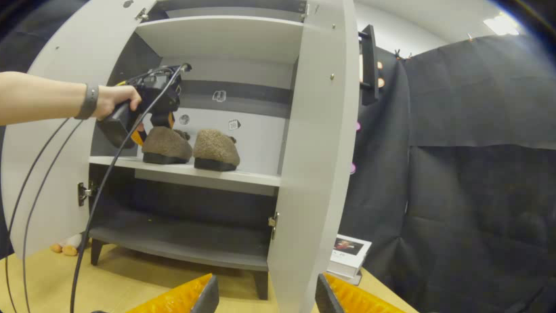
what is distance of the spot at pixel (220, 234) to the camera Estimated at 502 millimetres.
Any idea how far the spot at pixel (408, 203) is from the shoes at (216, 147)? Around 1047 millimetres.
please estimate depth for the shoes at (216, 147) Maybe 372 millimetres.
Please tell me the depth of the spot at pixel (87, 181) as seen from the camera. It's 353 millimetres away.
distance from camera to the spot at pixel (382, 106)? About 1021 millimetres.
Please give distance of the spot at pixel (399, 89) from the spot at pixel (87, 181). That's roughly 1413 millimetres.
Checking: how far is the spot at pixel (388, 159) from my camera right now? The camera is 1008 millimetres from the spot at pixel (388, 159).
